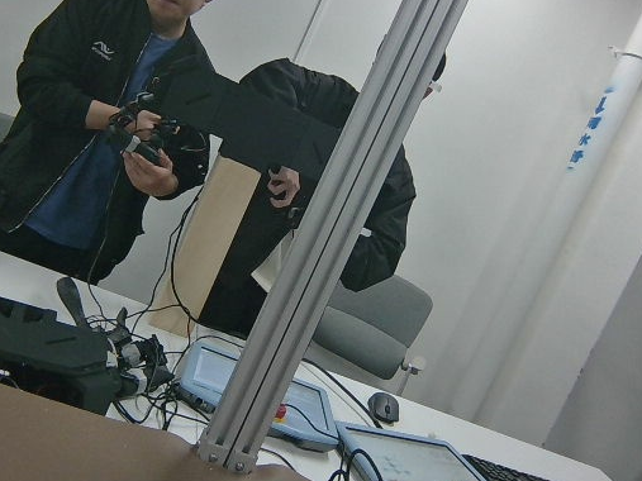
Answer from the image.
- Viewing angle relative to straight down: 87 degrees
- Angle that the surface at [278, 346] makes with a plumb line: 3 degrees
